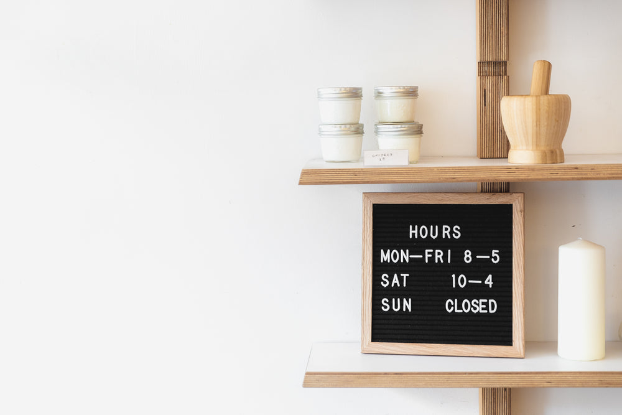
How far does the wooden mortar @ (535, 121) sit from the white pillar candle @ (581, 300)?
approx. 0.28 m
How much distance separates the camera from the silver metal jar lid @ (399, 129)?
approx. 1.40 m
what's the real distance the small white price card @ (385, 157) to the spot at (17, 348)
approx. 0.69 m
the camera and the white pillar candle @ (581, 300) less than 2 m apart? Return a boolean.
true
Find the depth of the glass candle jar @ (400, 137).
approx. 1.40 m
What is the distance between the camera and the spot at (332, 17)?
approx. 1.50 m
